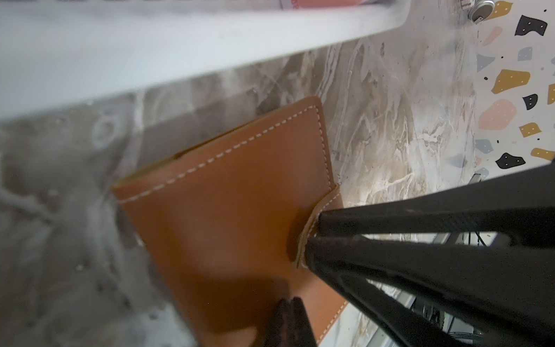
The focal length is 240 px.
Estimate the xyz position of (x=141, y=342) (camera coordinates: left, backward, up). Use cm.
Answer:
(4.2, -7.5, -4.9)

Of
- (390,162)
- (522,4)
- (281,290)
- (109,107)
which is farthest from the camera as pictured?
(522,4)

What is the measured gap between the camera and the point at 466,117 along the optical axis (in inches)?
14.70

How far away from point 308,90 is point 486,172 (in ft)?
1.939

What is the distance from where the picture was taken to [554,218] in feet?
0.191

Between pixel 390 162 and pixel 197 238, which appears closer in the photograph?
pixel 197 238

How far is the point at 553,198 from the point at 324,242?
6.5cm

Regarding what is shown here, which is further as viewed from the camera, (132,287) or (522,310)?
(132,287)

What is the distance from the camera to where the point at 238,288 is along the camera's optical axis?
0.080m

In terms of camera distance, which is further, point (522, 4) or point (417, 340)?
point (522, 4)

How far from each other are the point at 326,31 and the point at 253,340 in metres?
0.098

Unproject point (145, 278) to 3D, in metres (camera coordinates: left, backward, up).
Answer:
(0.041, -0.075, -0.031)

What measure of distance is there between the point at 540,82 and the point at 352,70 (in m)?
0.521

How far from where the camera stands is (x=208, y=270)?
73 millimetres

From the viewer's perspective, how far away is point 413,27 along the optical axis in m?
0.205

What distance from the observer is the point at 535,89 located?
1.372 ft

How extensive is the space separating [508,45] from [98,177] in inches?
25.46

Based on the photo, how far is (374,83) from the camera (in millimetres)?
164

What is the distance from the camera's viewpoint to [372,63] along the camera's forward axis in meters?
0.160

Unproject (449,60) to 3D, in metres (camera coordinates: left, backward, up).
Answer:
(-0.215, -0.286, 0.131)

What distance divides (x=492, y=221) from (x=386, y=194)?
0.407ft

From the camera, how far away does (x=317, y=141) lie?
0.097m

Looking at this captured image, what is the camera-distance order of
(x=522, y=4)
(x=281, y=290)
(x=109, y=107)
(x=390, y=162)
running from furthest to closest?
(x=522, y=4) → (x=390, y=162) → (x=281, y=290) → (x=109, y=107)
